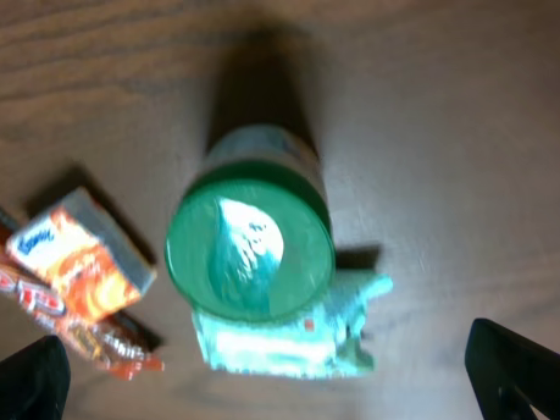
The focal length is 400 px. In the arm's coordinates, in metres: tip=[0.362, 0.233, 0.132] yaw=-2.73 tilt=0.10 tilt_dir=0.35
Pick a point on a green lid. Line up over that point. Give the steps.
Green lid: pixel (249, 239)
Spot straight below the gripper: (273, 248)
Error right in the image ~ -0.009 m
Error up in the image ~ 0.004 m
Image right, in the arm's axes = (cos(yaw), sin(yaw)) = (cos(-2.73), sin(-2.73)) = (-0.916, -0.400)
Image up, in the arm's axes = (-sin(yaw), cos(yaw)) = (0.400, -0.916)
Move = error right * image right + error up * image up = -0.009 * (-0.916, -0.400) + 0.004 * (0.400, -0.916) = (0.010, 0.000) m
Goal = tip + move = (0.362, 0.233) + (0.010, 0.000) = (0.372, 0.233) m
Length of the move = sqrt(0.010**2 + 0.000**2) = 0.010 m
Lined up before moving (within 0.02 m)? 0.010 < 0.02, so yes
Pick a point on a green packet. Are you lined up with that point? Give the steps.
Green packet: pixel (308, 347)
Spot straight below the gripper: (273, 248)
Error right in the image ~ 0.018 m
Error up in the image ~ -0.093 m
Image right, in the arm's axes = (cos(yaw), sin(yaw)) = (cos(-2.73), sin(-2.73)) = (-0.916, -0.400)
Image up, in the arm's axes = (-sin(yaw), cos(yaw)) = (0.400, -0.916)
Move = error right * image right + error up * image up = 0.018 * (-0.916, -0.400) + (-0.093) * (0.400, -0.916) = (-0.054, 0.078) m
Goal = tip + move = (0.362, 0.233) + (-0.054, 0.078) = (0.308, 0.311) m
Length of the move = sqrt((-0.054)**2 + 0.078**2) = 0.095 m
Lined up (within 0.02 m)? 0.095 >= 0.02, so no
